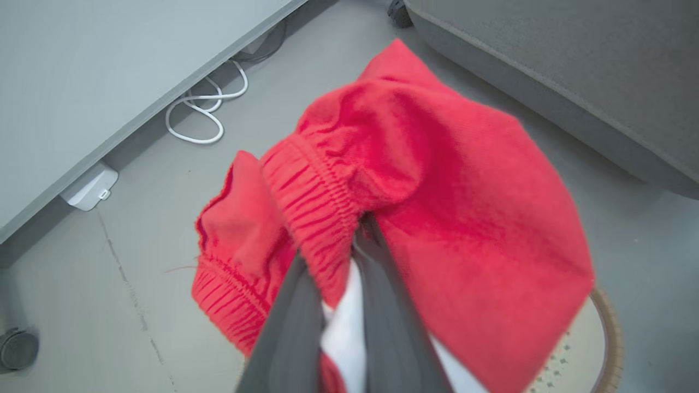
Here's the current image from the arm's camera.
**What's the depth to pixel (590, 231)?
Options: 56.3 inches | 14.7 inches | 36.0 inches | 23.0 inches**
14.7 inches

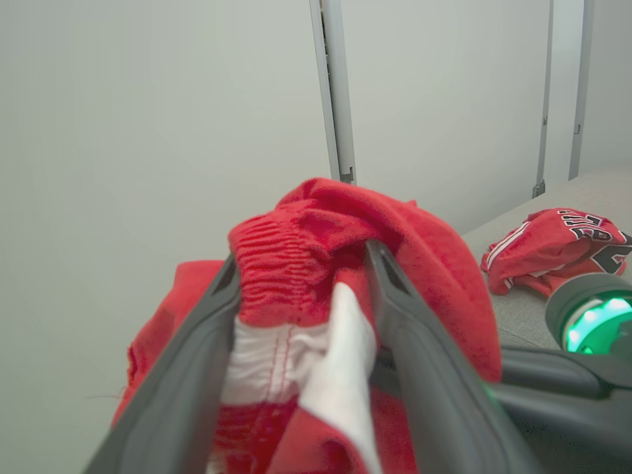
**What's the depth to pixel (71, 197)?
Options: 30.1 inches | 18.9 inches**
18.9 inches

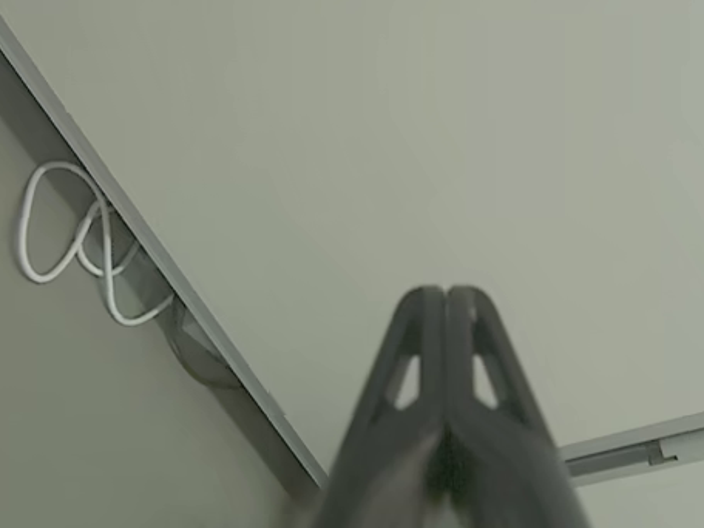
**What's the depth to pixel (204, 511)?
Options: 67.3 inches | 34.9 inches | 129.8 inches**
34.9 inches

